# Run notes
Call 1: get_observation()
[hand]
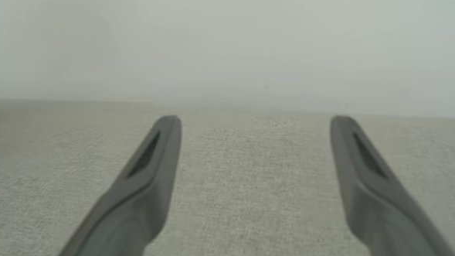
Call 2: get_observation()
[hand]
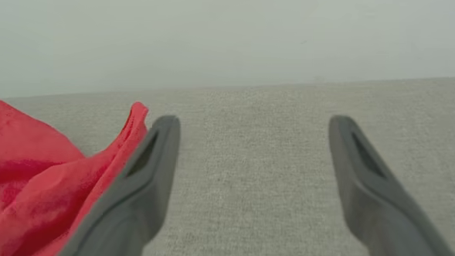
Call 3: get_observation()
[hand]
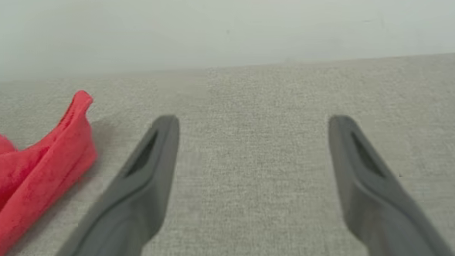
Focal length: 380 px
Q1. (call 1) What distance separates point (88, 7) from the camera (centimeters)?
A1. I'd say 58.2 cm.

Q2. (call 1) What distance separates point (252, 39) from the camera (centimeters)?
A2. Looks like 54.6 cm.

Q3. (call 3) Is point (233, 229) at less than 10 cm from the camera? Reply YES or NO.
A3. NO

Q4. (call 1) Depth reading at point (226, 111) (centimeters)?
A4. Close to 39.4 cm.

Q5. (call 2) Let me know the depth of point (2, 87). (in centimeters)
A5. Around 73.5 cm.

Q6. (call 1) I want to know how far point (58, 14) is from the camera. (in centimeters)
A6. About 60.1 cm.

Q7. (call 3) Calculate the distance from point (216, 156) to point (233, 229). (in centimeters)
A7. 6.3 cm or so.

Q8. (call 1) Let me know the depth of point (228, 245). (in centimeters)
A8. Roughly 22.6 cm from the viewpoint.

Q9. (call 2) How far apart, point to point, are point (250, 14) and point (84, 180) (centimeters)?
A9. Best guess: 40.4 cm.

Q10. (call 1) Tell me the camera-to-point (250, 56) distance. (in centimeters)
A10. Its depth is about 56.1 cm.

